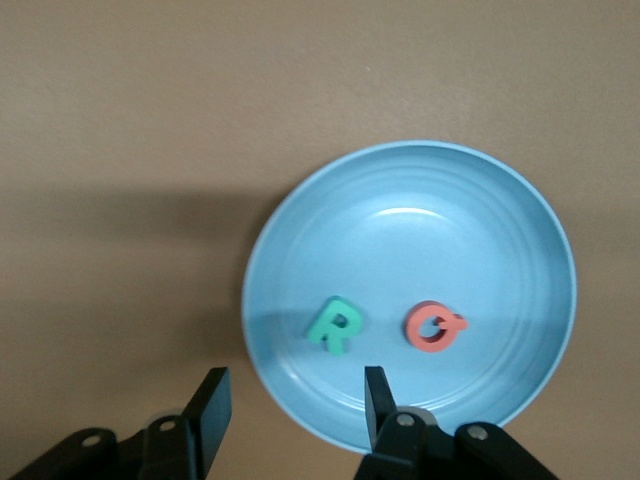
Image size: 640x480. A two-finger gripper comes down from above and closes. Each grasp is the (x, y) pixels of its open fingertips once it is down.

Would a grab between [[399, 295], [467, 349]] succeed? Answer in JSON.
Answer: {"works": true}

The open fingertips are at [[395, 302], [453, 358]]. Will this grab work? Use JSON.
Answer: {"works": true}

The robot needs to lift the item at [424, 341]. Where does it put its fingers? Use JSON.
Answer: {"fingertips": [[395, 289], [467, 357]]}

